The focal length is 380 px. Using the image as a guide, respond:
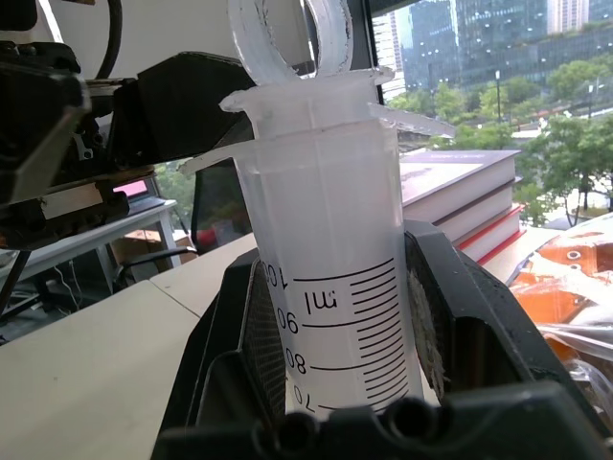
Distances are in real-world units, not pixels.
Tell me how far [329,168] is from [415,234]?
0.088 ft

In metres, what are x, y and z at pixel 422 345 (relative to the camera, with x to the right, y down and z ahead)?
(0.027, 0.026, 0.084)

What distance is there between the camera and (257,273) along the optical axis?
88mm

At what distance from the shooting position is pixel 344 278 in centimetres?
8.0

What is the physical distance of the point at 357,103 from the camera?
7.4cm

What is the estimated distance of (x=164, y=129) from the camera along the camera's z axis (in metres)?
0.129

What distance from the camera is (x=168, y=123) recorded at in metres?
0.128

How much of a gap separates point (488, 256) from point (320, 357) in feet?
1.442

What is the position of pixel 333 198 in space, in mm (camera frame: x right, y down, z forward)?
(7, -6, 76)

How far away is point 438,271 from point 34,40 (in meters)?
0.130

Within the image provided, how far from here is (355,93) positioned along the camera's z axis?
7.3 cm

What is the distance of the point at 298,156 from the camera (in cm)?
7.3

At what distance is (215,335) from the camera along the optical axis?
0.219ft

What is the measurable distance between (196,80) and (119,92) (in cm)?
2.9

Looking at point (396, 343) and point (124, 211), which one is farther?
point (124, 211)

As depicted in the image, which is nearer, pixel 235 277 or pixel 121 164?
pixel 235 277

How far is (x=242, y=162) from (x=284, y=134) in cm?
1.1

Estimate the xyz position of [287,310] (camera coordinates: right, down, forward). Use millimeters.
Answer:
(-3, 18, 84)

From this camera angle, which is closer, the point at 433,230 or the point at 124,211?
the point at 433,230

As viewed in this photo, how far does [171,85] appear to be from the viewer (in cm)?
12.2

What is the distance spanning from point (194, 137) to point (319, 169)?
0.222 ft
